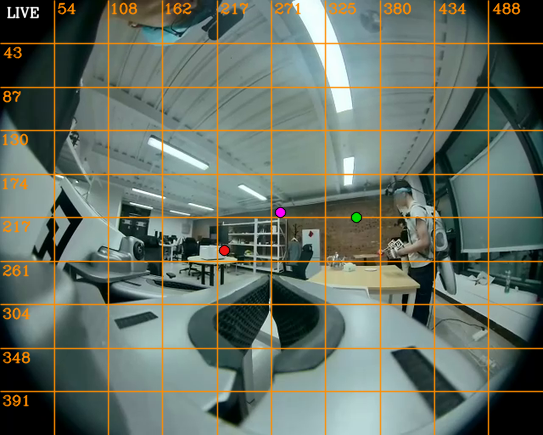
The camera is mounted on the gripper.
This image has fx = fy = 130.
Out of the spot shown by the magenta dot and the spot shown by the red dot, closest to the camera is the spot shown by the red dot.
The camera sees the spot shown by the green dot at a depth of 3.6 metres.
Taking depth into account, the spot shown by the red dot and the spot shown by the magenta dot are 3.0 metres apart.
